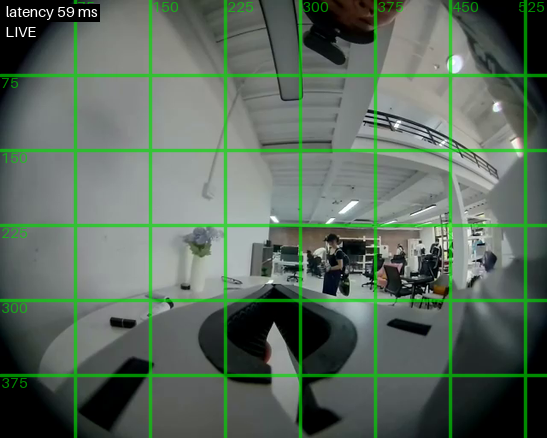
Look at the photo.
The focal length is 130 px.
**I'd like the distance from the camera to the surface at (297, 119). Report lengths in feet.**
4.6

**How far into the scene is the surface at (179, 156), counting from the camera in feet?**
1.8

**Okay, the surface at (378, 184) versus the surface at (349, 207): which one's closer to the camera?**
surface at (378, 184)

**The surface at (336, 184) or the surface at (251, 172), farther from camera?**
surface at (336, 184)

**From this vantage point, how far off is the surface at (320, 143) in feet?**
5.8

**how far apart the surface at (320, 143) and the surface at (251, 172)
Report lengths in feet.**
3.9

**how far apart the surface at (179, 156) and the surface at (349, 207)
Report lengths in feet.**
14.3

